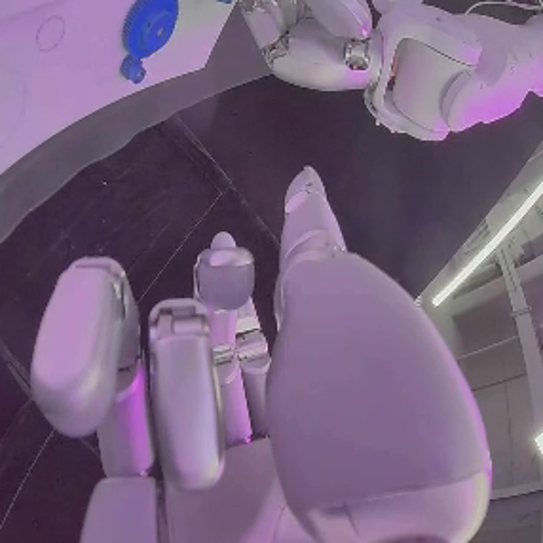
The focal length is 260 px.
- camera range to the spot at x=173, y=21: 7.7 inches
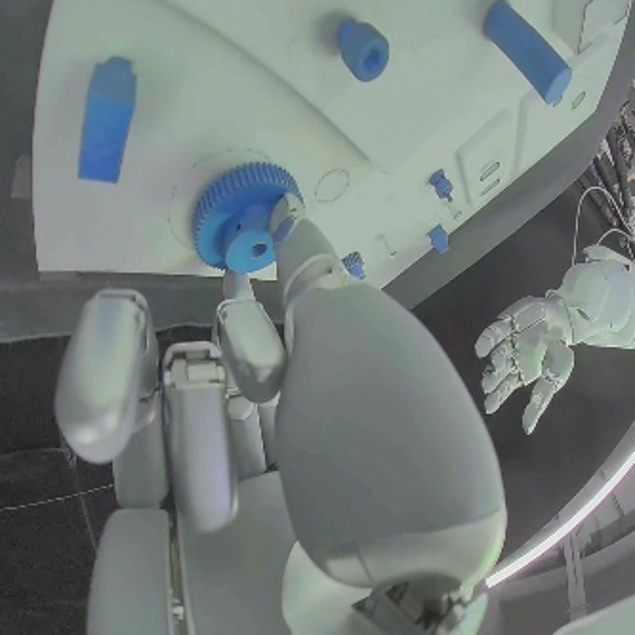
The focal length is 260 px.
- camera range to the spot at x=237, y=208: 4.4 inches
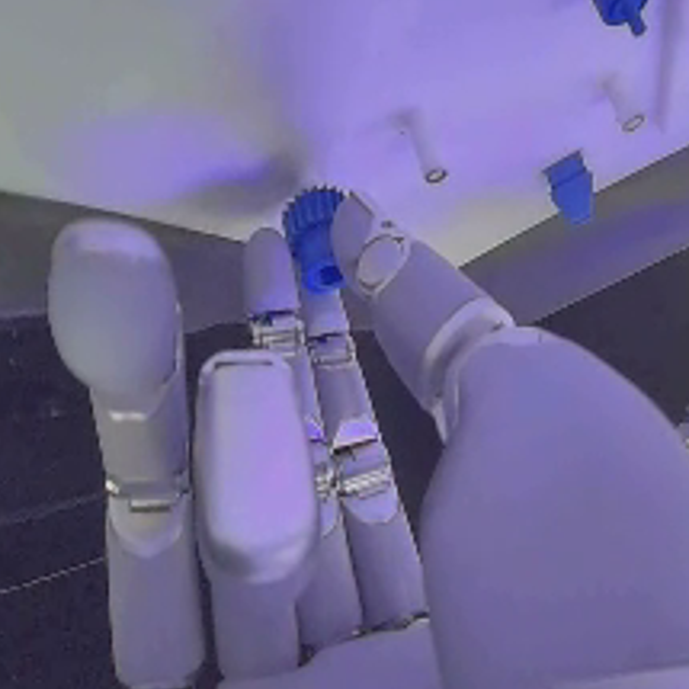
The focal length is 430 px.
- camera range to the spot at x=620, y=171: 7.8 inches
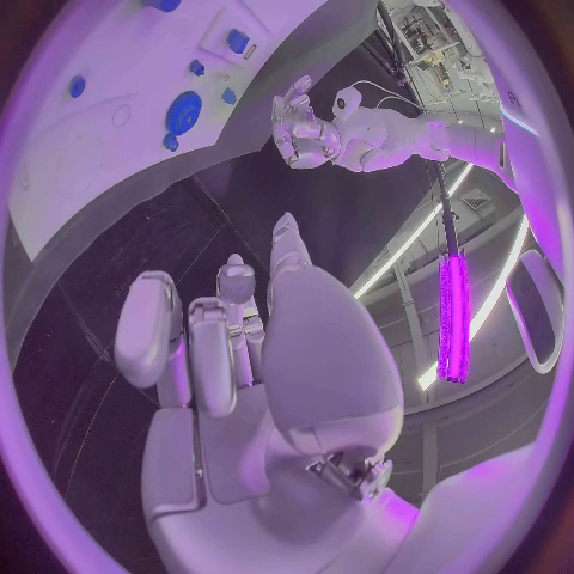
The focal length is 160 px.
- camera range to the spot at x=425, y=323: 79.9 inches
